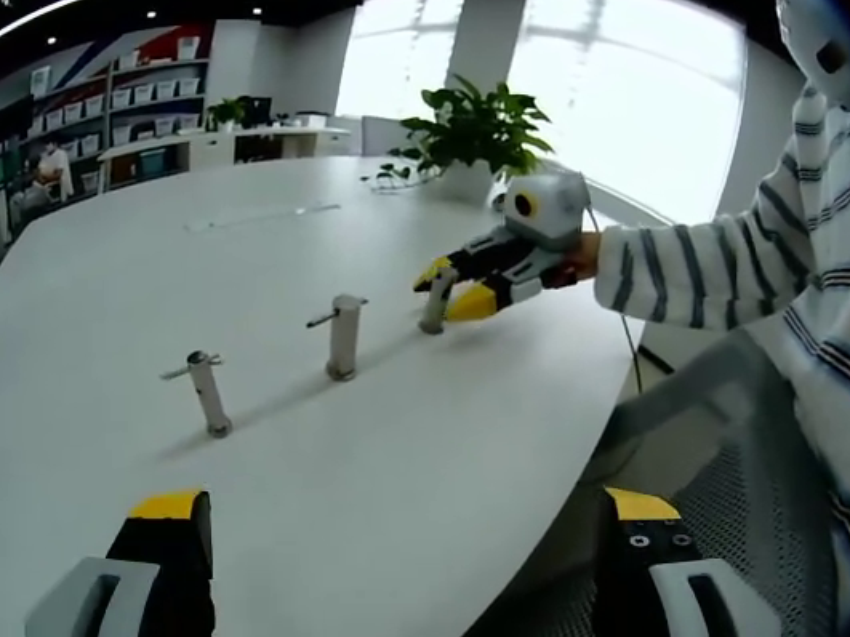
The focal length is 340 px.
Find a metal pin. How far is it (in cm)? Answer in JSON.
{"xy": [447, 276], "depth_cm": 30.4}
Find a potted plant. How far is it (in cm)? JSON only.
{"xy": [479, 140], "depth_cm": 74.5}
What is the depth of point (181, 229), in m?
0.454
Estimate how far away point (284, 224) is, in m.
0.508
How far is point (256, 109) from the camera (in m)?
2.733
